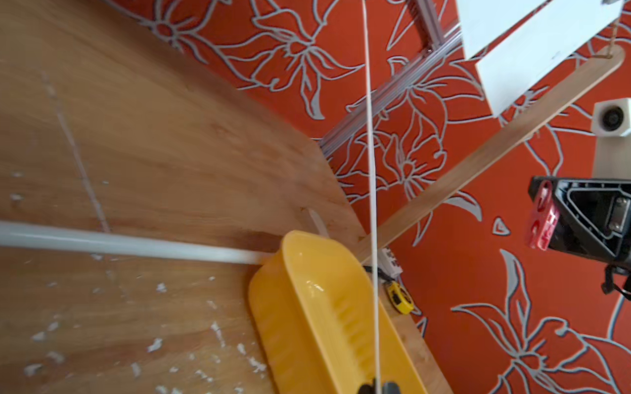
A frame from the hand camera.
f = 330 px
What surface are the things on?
A worn wooden surface

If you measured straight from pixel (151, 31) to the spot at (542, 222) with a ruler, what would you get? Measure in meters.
0.596 metres

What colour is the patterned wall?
Red-orange, with pale flower outlines

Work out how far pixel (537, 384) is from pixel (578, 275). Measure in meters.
0.221 metres

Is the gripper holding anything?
It's unclear, as the gripper's fingers can't be clearly made out in view.

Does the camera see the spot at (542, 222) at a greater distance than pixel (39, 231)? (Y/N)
Y

